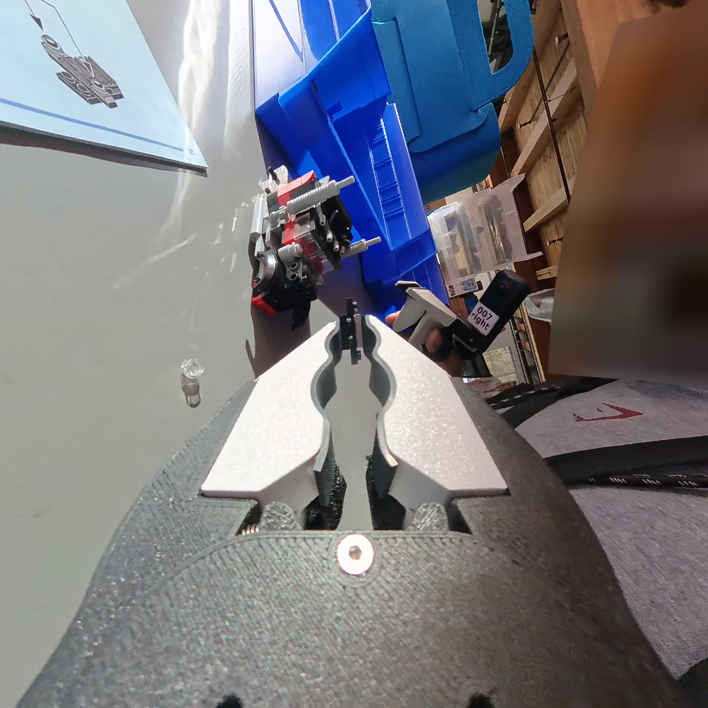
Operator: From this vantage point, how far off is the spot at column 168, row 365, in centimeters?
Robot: 10.7
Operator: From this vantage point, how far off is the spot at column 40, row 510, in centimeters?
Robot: 6.8
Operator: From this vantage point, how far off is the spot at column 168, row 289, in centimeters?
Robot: 11.6
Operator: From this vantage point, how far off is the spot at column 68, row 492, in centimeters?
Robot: 7.3
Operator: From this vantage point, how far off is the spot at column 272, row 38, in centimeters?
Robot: 24.6
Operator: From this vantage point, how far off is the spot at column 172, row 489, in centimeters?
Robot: 6.4
